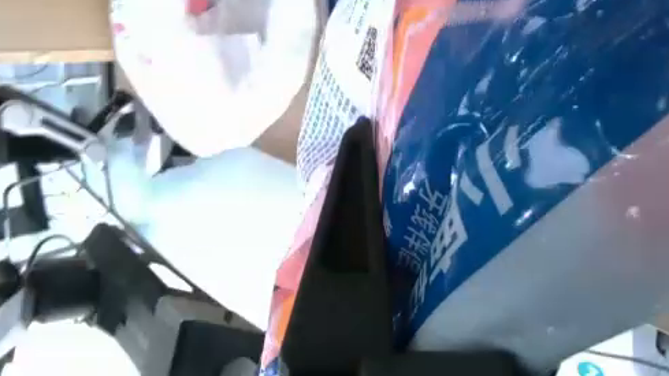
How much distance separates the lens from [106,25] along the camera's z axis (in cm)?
74.6

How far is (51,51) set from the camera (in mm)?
710

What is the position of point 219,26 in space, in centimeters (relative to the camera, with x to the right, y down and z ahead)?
(-12.2, -17.3, 47.1)

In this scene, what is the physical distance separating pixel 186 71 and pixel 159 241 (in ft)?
7.72

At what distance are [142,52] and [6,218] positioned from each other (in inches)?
125.23

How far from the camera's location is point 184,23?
19.56 inches

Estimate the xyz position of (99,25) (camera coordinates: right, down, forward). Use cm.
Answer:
(-39.2, -27.2, 73.9)

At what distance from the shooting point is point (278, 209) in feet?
6.13

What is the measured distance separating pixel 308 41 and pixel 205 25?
152 mm

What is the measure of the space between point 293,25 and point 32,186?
3.12 m

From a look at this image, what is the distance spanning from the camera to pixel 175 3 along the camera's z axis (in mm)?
477

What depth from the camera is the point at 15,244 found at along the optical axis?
2.86 meters

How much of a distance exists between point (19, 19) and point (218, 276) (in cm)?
177.9

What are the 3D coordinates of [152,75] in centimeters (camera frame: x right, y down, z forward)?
(-19.7, -12.3, 48.5)

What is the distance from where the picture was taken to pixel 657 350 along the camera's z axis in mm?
253

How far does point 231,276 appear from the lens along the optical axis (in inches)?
86.84

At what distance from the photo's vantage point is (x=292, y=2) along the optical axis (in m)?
0.39

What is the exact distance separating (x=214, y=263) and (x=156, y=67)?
192.2 centimetres
